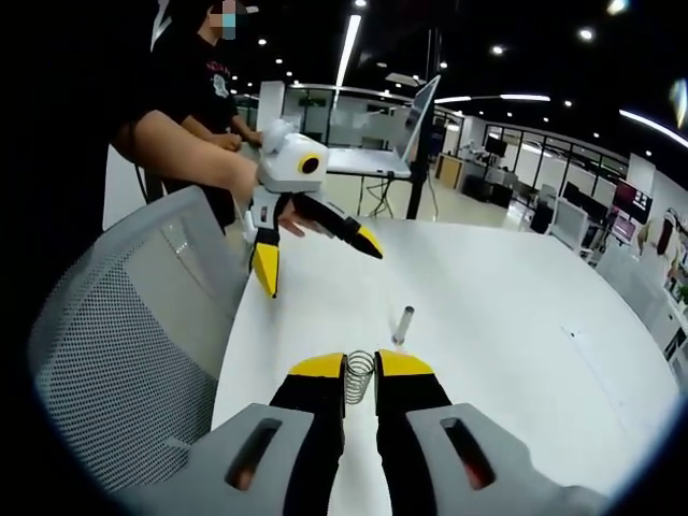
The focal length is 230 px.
<question>Which one is closer up, the spot at pixel x=270, y=186 or the spot at pixel x=349, y=132?
A) the spot at pixel x=349, y=132
B) the spot at pixel x=270, y=186</question>
<answer>B</answer>
<question>I want to know how far the spot at pixel x=464, y=395 is from the camera.
A) 203 millimeters
B) 291 millimeters</question>
<answer>A</answer>
<question>What's the camera depth reading for the spot at pixel x=230, y=300?
A) 149 millimeters
B) 293 millimeters</question>
<answer>B</answer>
<question>Does the spot at pixel x=534, y=277 fall at a range of less than 1000 millimeters from the camera?
A) Yes
B) No</question>
<answer>A</answer>
<question>Estimate depth: the spot at pixel x=479, y=302.
A) 698 millimeters
B) 90 millimeters
C) 178 millimeters
D) 353 millimeters</question>
<answer>D</answer>
<question>How far is the spot at pixel x=483, y=133 from me, looking through this camera?
A) 5078 millimeters
B) 739 millimeters
C) 2671 millimeters
D) 1405 millimeters</question>
<answer>A</answer>
